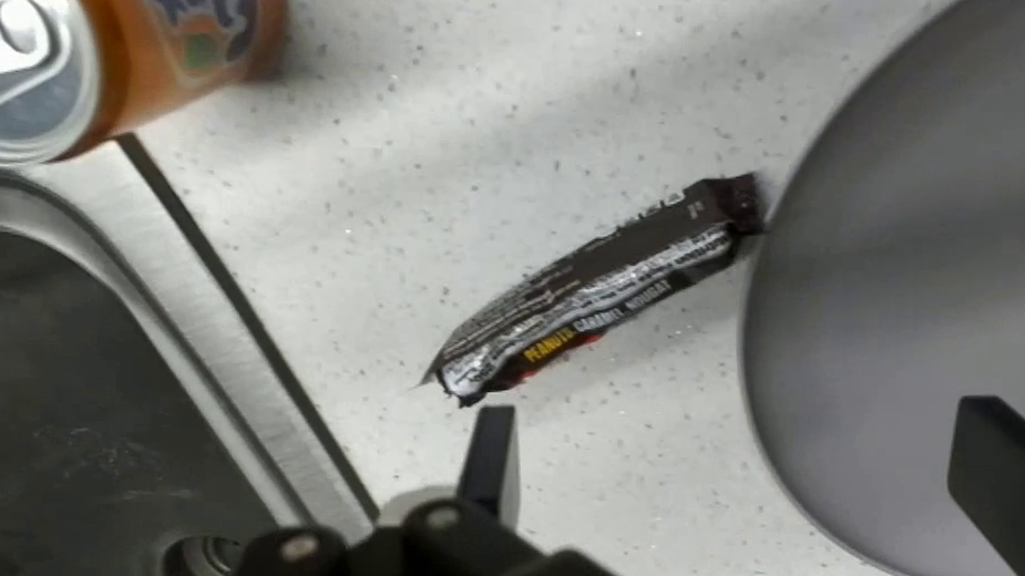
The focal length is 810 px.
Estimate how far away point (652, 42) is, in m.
0.260
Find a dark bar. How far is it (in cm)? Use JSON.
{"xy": [593, 289], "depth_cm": 27.2}
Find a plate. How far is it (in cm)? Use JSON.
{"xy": [898, 330], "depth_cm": 30.1}
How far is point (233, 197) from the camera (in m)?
0.292
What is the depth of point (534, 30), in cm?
26.0
